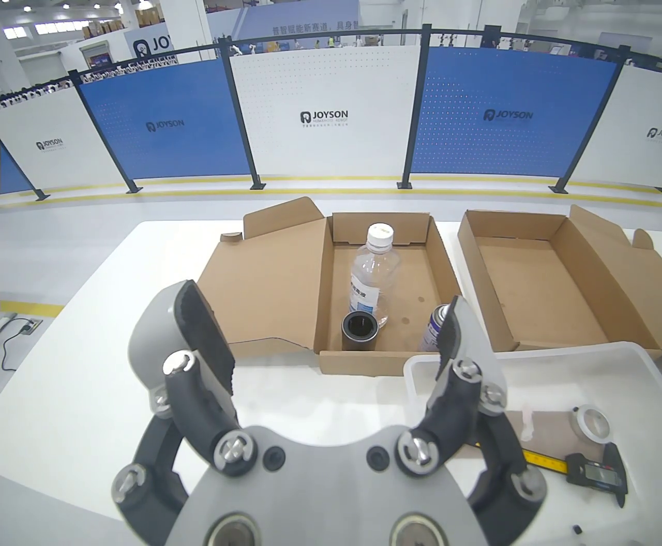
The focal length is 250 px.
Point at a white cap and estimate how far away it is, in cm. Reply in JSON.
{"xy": [380, 236], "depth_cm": 28.6}
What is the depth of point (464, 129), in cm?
197.4
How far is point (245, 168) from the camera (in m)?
2.44
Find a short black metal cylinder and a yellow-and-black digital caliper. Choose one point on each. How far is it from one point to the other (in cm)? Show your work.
Short black metal cylinder: pixel (359, 330), depth: about 35.4 cm
Yellow-and-black digital caliper: pixel (580, 467), depth: about 25.1 cm
Difference in the image plane: about 28.8 cm
Depth difference = 35.4 - 25.1 = 10.3 cm
Total distance = sqrt(difference in the image plane^2 + depth difference^2) = sqrt(28.8^2 + 10.3^2) = 30.6 cm
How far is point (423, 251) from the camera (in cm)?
52.7
